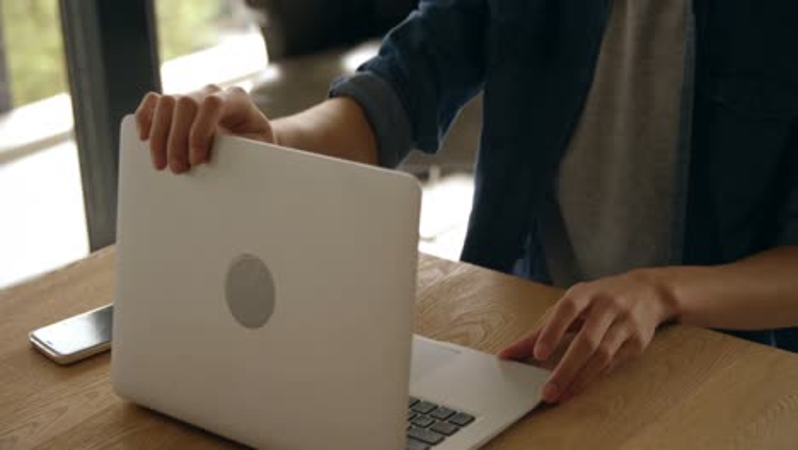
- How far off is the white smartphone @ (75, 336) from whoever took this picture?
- 1.816 m
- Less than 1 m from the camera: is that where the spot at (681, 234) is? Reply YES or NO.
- NO
